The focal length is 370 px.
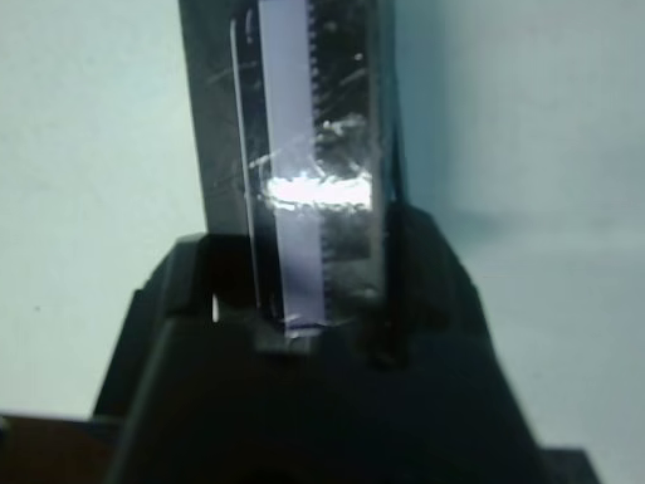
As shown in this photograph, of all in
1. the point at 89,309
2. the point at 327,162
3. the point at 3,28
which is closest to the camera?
the point at 327,162

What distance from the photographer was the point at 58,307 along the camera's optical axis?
21.0 cm

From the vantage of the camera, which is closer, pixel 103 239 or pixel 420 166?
pixel 420 166

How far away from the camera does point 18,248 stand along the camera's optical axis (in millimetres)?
206

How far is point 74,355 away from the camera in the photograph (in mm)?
218

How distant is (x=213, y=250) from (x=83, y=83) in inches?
4.95

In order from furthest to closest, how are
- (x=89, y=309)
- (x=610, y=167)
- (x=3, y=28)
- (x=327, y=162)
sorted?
(x=89, y=309) → (x=3, y=28) → (x=610, y=167) → (x=327, y=162)

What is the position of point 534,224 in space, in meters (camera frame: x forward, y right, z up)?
(0.126, 0.070, 0.006)

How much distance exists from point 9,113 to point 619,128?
255 millimetres

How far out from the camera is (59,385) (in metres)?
0.231

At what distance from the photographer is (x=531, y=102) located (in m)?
0.118

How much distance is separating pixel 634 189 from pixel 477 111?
52mm

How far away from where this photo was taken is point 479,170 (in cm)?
12.7

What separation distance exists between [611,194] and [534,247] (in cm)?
2.6

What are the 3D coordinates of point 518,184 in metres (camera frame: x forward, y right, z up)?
(0.125, 0.064, 0.019)

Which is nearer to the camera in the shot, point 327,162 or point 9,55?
point 327,162

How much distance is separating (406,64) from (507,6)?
31 mm

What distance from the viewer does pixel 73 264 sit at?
7.75 inches

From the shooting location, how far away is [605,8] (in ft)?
0.350

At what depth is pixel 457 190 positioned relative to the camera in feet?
0.430

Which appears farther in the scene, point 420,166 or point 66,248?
point 66,248

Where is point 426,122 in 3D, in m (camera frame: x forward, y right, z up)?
(0.128, 0.035, 0.040)

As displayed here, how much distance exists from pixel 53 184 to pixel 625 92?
0.776 ft
